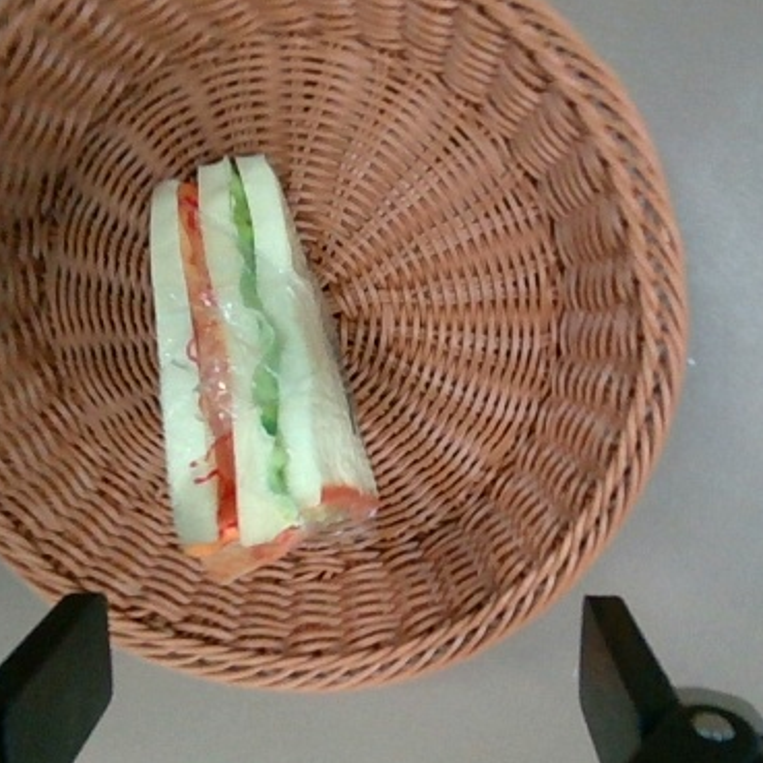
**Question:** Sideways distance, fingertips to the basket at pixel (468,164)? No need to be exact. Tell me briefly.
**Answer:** My estimate is 4 cm right.

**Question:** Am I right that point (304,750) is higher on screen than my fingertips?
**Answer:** No.

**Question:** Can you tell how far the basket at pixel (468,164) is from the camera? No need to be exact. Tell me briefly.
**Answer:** About 31 cm from the camera.

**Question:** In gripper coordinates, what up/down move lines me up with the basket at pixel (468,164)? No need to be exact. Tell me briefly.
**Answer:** Shift 10 cm up.

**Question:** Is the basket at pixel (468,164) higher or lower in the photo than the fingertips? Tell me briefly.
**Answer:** In the photo, the basket at pixel (468,164) appears higher than the fingertips.

